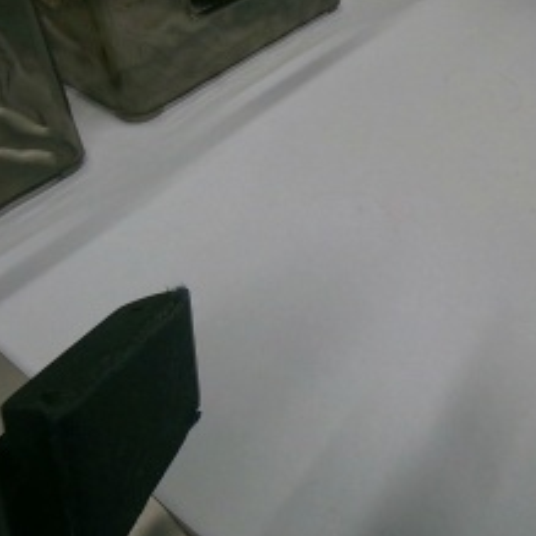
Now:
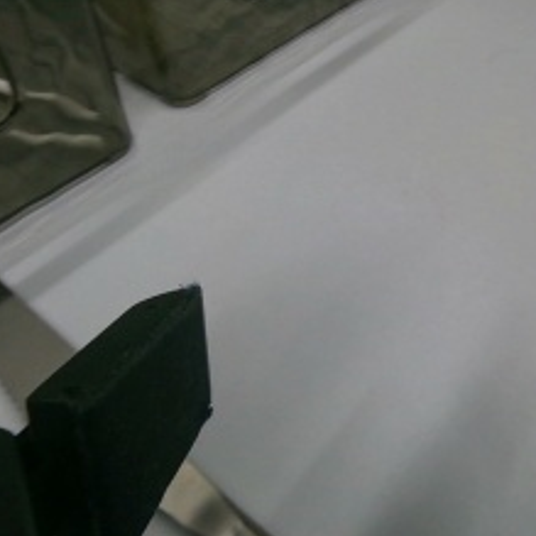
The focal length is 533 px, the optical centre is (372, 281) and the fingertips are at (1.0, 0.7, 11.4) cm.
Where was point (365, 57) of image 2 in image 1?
[323, 74]
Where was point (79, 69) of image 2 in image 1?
[28, 84]
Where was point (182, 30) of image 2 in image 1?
[136, 45]
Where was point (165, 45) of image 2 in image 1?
[118, 60]
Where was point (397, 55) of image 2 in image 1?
[355, 72]
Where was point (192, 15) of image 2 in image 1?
[146, 31]
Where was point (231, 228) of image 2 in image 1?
[187, 243]
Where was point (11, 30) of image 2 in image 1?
out of view
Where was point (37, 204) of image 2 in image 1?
out of view
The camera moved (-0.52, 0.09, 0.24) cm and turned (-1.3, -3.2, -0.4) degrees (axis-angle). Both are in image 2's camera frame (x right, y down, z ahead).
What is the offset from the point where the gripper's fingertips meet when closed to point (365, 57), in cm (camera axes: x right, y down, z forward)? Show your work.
Match in image 1: (323, 74)
Lens distortion: small
Corrected for the turn = (323, 74) rotated by (1.3, 3.2, 0.4) degrees = (354, 60)
Shift in x = 354 − 365 = -11 px
Pixels from centre = 354 − 372 = -18 px
Depth = (focal length × move right − pixels from centre × move ahead) ÷ shift = (533 × (-0.52) − (-18) × 0.24) ÷ (-11) = (-277.16 − (-4.32)) ÷ (-11) = -272.84 ÷ (-11) = 24.8 cm
Right of the camera = (x − centre x) × depth ÷ focal length = (365 − 372) × 24.8 ÷ 533 = -0.3 cm
Down from the camera = (y − centre y) × depth ÷ focal length = (57 − 281) × 24.8 ÷ 533 = -10.4 cm
From the fingertips = (right, down, depth) − fingertips = (-0.3, -10.4, 24.8) − (1.0, 0.7, 11.4) = (-1.3, -11.1, 13.4) cm
Between the fingers? no
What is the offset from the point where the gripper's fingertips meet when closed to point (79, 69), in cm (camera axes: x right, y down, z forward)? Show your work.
Match in image 1: (28, 84)
Lens distortion: small
Corrected for the turn = (28, 84) rotated by (1.3, 3.2, 0.4) degrees = (67, 75)
Shift in x = 67 − 79 = -12 px
Pixels from centre = 67 − 372 = -305 px
Depth = (focal length × move right − pixels from centre × move ahead) ÷ shift = (533 × (-0.52) − (-305) × 0.24) ÷ (-12) = (-277.16 − (-73.2)) ÷ (-12) = -203.96 ÷ (-12) = 17.0 cm
Right of the camera = (x − centre x) × depth ÷ focal length = (79 − 372) × 17.0 ÷ 533 = -9.3 cm
Down from the camera = (y − centre y) × depth ÷ focal length = (69 − 281) × 17.0 ÷ 533 = -6.8 cm
From the fingertips = (right, down, depth) − fingertips = (-9.3, -6.8, 17.0) − (1.0, 0.7, 11.4) = (-10.3, -7.5, 5.6) cm
Between the fingers? no
